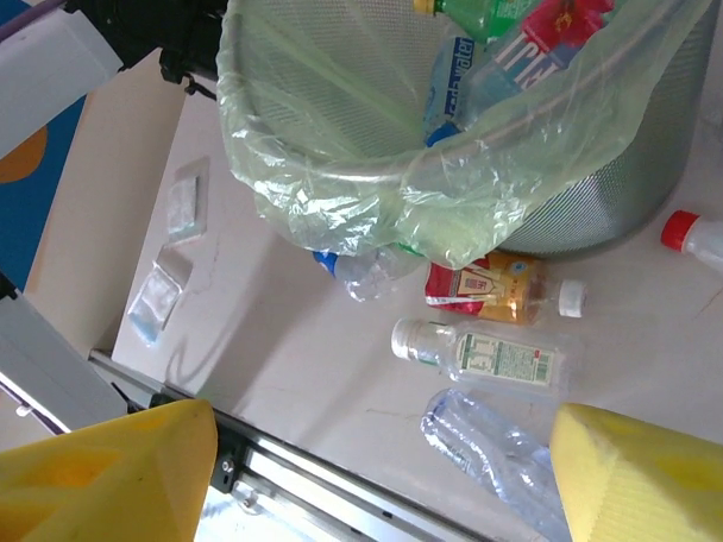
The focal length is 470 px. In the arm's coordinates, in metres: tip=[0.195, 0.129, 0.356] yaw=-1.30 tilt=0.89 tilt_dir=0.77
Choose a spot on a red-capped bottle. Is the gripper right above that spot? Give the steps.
Red-capped bottle: at (712, 243)
Going straight down, the gripper lands at: (600, 400)
Error right in the picture ~ 0.092 m
Error up in the picture ~ 0.110 m
Picture right, in the arm's axes = (cos(yaw), sin(yaw)) = (cos(-1.30), sin(-1.30)) = (0.267, -0.964)
Picture up, in the arm's axes = (-sin(yaw), cos(yaw)) = (0.964, 0.267)
Move = error right * picture right + error up * picture up = 0.092 * (0.267, -0.964) + 0.110 * (0.964, 0.267) = (0.131, -0.059) m
New position = tip + move = (0.195, 0.129) + (0.131, -0.059) = (0.326, 0.070) m
Distance to move = sqrt(0.131**2 + (-0.059)**2) = 0.144 m
Lined up (within 0.02 m)? 0.144 >= 0.02, so no
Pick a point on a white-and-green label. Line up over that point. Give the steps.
White-and-green label: at (486, 354)
Going straight down, the gripper lands at: (600, 400)
Error right in the picture ~ -0.073 m
Error up in the picture ~ 0.036 m
Picture right, in the arm's axes = (cos(yaw), sin(yaw)) = (cos(-1.30), sin(-1.30)) = (0.267, -0.964)
Picture up, in the arm's axes = (-sin(yaw), cos(yaw)) = (0.964, 0.267)
Move = error right * picture right + error up * picture up = -0.073 * (0.267, -0.964) + 0.036 * (0.964, 0.267) = (0.015, 0.080) m
New position = tip + move = (0.195, 0.129) + (0.015, 0.080) = (0.210, 0.209) m
Distance to move = sqrt(0.015**2 + 0.080**2) = 0.081 m
Lined up to begin with (within 0.02 m)? 0.081 >= 0.02, so no
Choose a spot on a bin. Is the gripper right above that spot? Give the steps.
Bin: at (617, 199)
Going straight down, the gripper lands at: (600, 400)
Error right in the picture ~ 0.039 m
Error up in the picture ~ 0.124 m
Picture right, in the arm's axes = (cos(yaw), sin(yaw)) = (cos(-1.30), sin(-1.30)) = (0.267, -0.964)
Picture up, in the arm's axes = (-sin(yaw), cos(yaw)) = (0.964, 0.267)
Move = error right * picture right + error up * picture up = 0.039 * (0.267, -0.964) + 0.124 * (0.964, 0.267) = (0.130, -0.004) m
New position = tip + move = (0.195, 0.129) + (0.130, -0.004) = (0.325, 0.125) m
Distance to move = sqrt(0.130**2 + (-0.004)**2) = 0.130 m
Lined up (within 0.02 m)? 0.130 >= 0.02, so no
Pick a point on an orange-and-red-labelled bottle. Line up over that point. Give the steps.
Orange-and-red-labelled bottle: at (492, 290)
Going straight down, the gripper lands at: (600, 400)
Error right in the picture ~ -0.066 m
Error up in the picture ~ 0.088 m
Picture right, in the arm's axes = (cos(yaw), sin(yaw)) = (cos(-1.30), sin(-1.30)) = (0.267, -0.964)
Picture up, in the arm's axes = (-sin(yaw), cos(yaw)) = (0.964, 0.267)
Move = error right * picture right + error up * picture up = -0.066 * (0.267, -0.964) + 0.088 * (0.964, 0.267) = (0.067, 0.087) m
New position = tip + move = (0.195, 0.129) + (0.067, 0.087) = (0.262, 0.216) m
Distance to move = sqrt(0.067**2 + 0.087**2) = 0.110 m
Lined up to begin with (within 0.02 m)? 0.110 >= 0.02, so no
